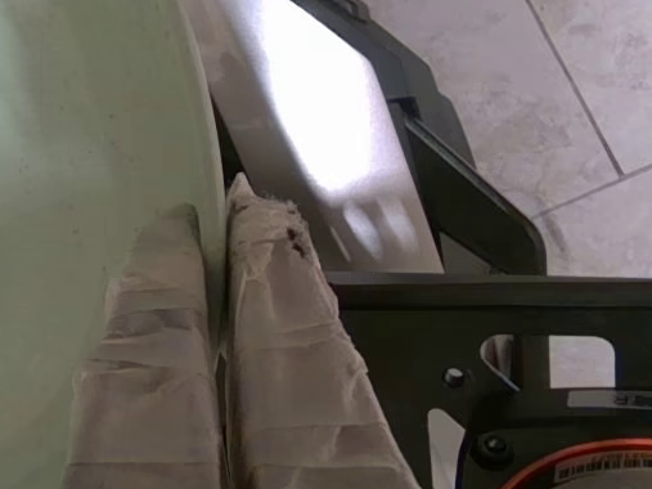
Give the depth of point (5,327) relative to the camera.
Approx. 18.0cm

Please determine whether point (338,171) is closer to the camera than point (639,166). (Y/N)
Y

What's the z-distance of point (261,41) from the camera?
Approx. 44.7cm

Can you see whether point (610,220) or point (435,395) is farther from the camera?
Point (610,220)

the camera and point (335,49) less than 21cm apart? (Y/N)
N

